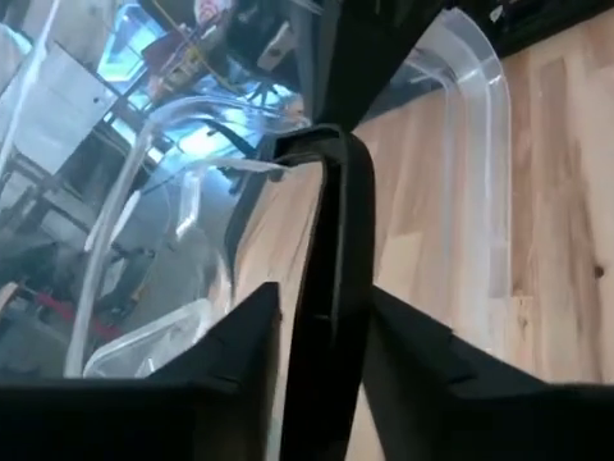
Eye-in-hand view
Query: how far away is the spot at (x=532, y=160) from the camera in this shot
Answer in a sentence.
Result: The spot at (x=532, y=160) appears at a camera distance of 36.5 cm.
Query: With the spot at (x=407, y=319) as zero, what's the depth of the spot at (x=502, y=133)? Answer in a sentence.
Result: The depth of the spot at (x=502, y=133) exceeds that of the spot at (x=407, y=319) by 32.4 cm.
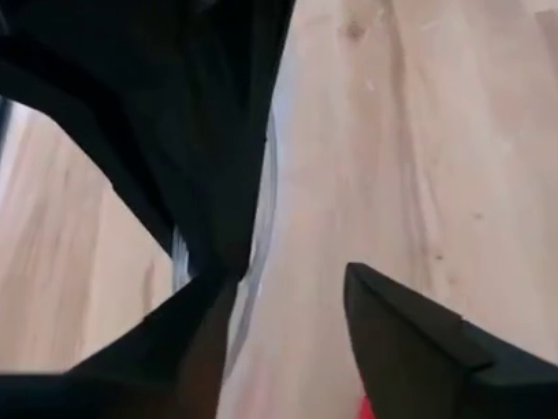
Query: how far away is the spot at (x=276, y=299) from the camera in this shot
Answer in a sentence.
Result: The spot at (x=276, y=299) appears at a camera distance of 26.0 cm.
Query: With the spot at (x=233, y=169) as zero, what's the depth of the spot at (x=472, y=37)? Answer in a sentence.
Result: The depth of the spot at (x=472, y=37) exceeds that of the spot at (x=233, y=169) by 21.6 cm.
